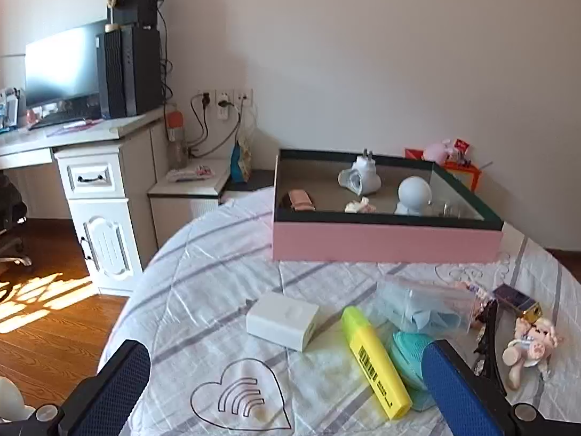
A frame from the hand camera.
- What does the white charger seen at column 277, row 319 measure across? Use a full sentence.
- The true width of the white charger seen at column 277, row 319 is 2.1 inches.
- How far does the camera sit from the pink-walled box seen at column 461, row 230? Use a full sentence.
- The pink-walled box seen at column 461, row 230 is at a depth of 13.4 inches.
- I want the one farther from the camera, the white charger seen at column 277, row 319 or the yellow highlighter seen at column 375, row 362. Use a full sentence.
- Of the pair the white charger seen at column 277, row 319 and the yellow highlighter seen at column 375, row 362, the one farther out is the white charger.
